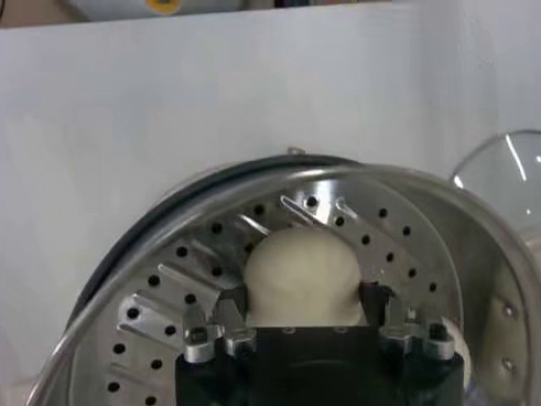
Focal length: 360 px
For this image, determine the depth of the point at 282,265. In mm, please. 229 millimeters.
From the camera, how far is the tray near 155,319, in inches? Roughly 8.7 inches.
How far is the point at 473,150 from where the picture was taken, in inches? It's 17.1 inches away.
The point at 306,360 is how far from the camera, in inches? 5.6 inches.
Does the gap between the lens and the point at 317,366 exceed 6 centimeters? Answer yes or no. Yes
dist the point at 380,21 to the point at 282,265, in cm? Approximately 29.9 centimeters.
